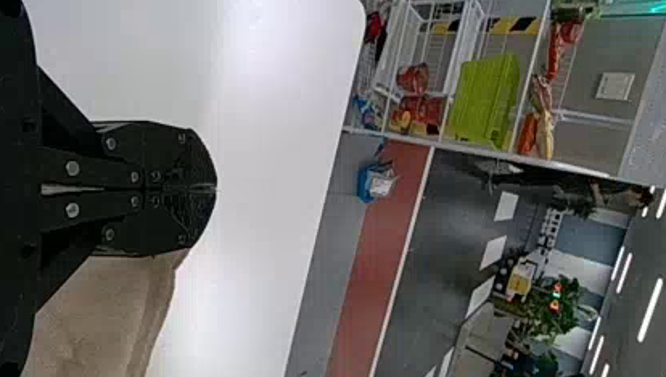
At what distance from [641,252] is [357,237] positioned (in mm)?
9609

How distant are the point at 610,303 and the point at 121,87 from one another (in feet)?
39.49

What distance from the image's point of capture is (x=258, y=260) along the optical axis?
54.9 cm

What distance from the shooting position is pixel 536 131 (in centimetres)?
127.9

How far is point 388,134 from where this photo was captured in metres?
1.58

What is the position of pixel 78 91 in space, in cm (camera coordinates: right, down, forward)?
(-23.1, -8.8, 31.2)

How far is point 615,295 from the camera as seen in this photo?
356.95 inches

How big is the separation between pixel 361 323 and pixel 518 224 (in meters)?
6.79

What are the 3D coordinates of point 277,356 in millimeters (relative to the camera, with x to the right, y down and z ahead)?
(-105, 317, 654)

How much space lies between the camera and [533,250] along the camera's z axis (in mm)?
10635

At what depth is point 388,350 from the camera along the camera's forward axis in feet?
11.19

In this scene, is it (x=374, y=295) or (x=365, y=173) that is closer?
(x=365, y=173)

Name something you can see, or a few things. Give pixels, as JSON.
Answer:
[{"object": "towel", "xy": [105, 318]}]

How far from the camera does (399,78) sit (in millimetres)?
1565

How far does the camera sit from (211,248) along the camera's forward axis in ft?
1.55

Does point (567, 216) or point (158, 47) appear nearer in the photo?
point (158, 47)

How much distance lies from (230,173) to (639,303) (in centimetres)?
968.5

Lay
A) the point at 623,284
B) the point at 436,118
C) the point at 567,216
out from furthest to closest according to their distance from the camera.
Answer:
the point at 567,216 → the point at 623,284 → the point at 436,118
